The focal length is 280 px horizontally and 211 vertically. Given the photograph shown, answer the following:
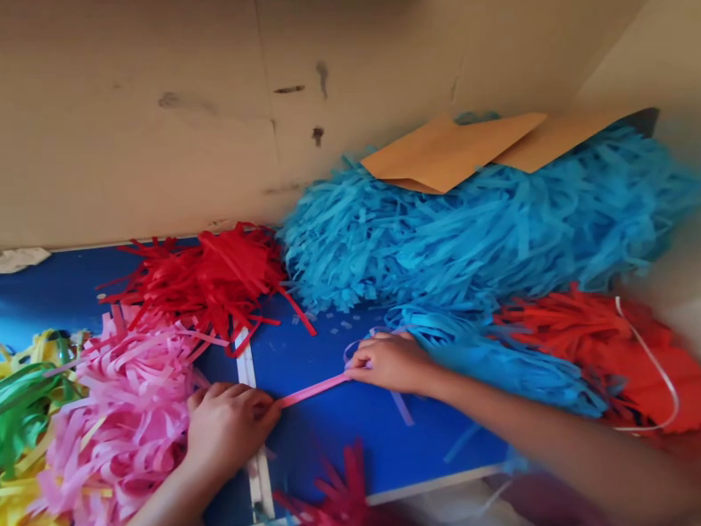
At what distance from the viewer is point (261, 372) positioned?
14.39 inches

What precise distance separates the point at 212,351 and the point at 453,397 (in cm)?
32.6

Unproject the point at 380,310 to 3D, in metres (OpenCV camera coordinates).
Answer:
(0.048, 0.103, 0.451)

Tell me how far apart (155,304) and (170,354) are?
124mm

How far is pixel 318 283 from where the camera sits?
0.455 meters

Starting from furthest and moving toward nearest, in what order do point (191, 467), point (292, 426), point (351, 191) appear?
1. point (351, 191)
2. point (292, 426)
3. point (191, 467)

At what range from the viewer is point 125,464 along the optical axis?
0.797 ft

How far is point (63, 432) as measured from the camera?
0.814ft

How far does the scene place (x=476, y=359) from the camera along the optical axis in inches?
15.60

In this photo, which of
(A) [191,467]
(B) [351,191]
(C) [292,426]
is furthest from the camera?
(B) [351,191]

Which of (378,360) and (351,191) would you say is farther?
(351,191)

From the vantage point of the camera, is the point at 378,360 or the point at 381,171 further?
the point at 381,171

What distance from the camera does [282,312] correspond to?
445 millimetres

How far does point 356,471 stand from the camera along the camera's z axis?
0.929 ft

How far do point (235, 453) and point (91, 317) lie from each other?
0.372 m

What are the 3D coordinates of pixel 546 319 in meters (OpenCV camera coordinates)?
(0.288, 0.113, 0.441)

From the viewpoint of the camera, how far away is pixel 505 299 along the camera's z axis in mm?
457

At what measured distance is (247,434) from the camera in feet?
0.855

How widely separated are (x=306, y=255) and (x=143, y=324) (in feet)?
0.939

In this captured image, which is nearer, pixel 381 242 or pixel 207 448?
pixel 207 448

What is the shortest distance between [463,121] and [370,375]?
54.1 centimetres

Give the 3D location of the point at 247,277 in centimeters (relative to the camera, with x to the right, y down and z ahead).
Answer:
(-16.6, 3.0, 43.7)

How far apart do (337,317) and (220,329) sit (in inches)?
7.25
